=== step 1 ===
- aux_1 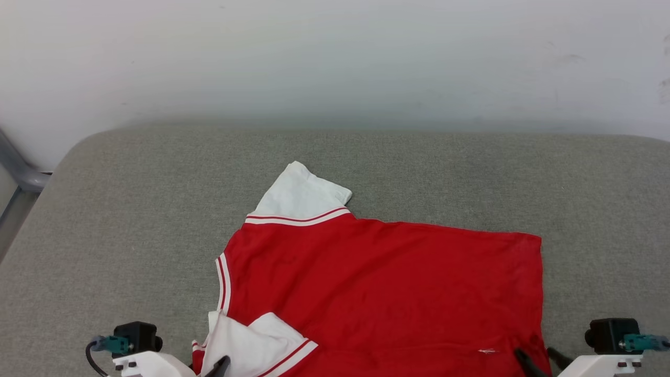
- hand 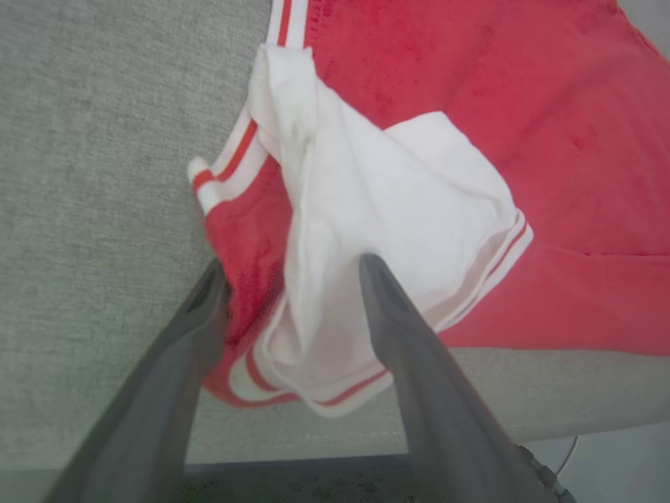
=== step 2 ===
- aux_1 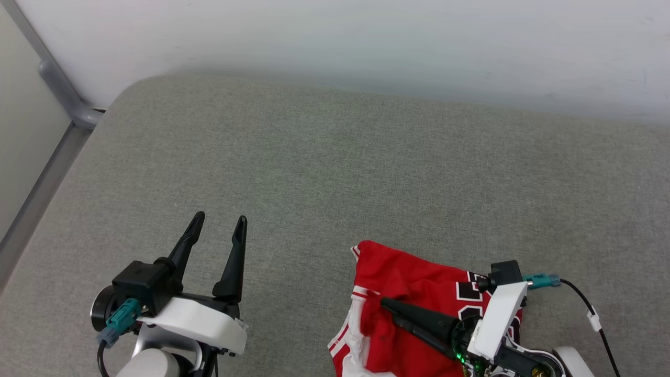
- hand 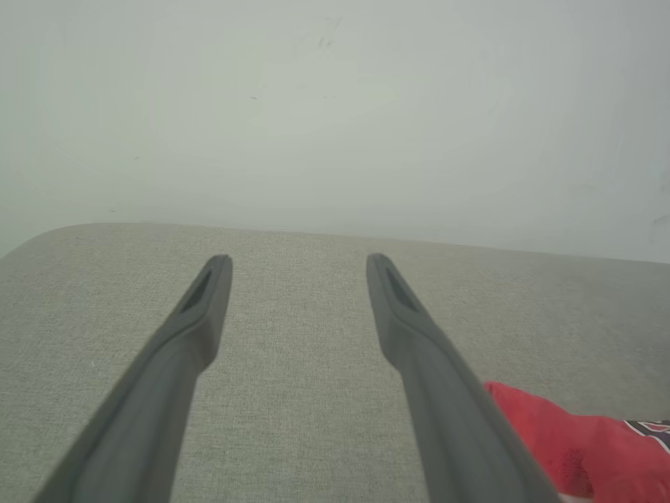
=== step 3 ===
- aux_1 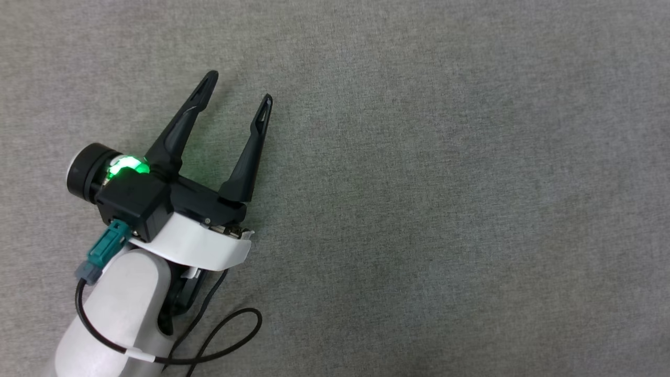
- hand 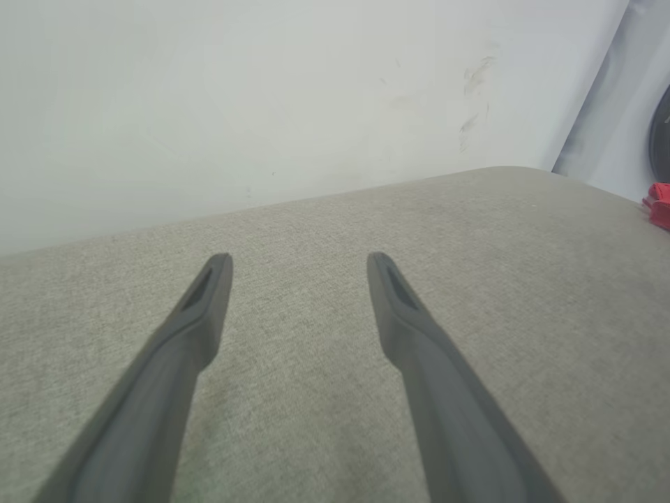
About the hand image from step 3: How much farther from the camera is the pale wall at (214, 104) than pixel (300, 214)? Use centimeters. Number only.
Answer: 8.9
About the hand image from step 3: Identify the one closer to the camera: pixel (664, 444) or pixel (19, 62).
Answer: pixel (664, 444)
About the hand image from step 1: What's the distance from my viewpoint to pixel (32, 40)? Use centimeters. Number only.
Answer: 9.8
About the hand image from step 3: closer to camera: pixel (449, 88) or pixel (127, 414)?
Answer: pixel (127, 414)
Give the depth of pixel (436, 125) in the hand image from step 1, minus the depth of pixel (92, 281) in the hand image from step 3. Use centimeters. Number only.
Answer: -4.0
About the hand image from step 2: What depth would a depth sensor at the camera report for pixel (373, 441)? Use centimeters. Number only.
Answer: 24.5
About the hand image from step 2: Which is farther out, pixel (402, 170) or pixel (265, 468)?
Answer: pixel (402, 170)
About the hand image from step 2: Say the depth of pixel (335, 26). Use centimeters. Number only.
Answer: 51.0
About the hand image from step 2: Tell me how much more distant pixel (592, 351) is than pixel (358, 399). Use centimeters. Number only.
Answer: 8.3
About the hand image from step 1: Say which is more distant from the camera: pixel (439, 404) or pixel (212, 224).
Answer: pixel (212, 224)
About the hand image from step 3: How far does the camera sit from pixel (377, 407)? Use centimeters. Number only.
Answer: 15.0
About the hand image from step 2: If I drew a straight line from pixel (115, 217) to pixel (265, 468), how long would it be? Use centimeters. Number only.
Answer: 62.2
